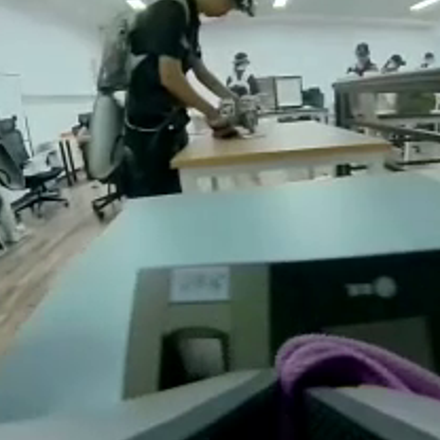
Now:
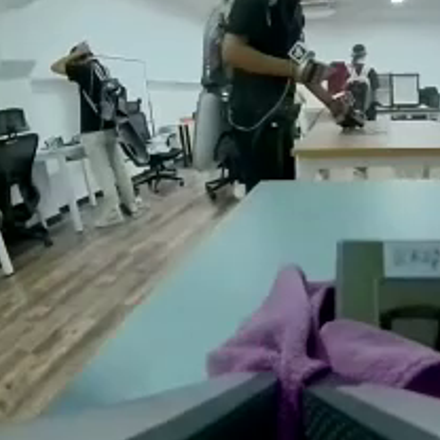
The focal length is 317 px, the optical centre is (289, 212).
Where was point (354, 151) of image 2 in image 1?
[236, 157]
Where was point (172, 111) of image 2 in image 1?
[51, 126]
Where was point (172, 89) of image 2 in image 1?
[50, 103]
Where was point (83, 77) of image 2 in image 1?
out of view
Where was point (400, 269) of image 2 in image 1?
[190, 290]
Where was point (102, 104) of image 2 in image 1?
out of view
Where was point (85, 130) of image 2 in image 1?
out of view
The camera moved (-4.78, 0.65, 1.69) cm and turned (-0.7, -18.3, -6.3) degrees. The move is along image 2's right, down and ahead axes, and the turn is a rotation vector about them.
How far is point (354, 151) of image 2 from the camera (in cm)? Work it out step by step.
Same point in image 1: (236, 157)
Lens distortion: small
With the camera's turn undone = (236, 157) rotated by (0.7, 18.3, 6.3) degrees = (345, 153)
Parallax in x = 345 - 354 = -9 px, too small to triangulate
Estimated depth ~ 106.2 cm
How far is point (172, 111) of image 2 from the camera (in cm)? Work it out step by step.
Same point in image 1: (51, 126)
Lens distortion: too large to triangulate
Estimated depth ~ 505.4 cm
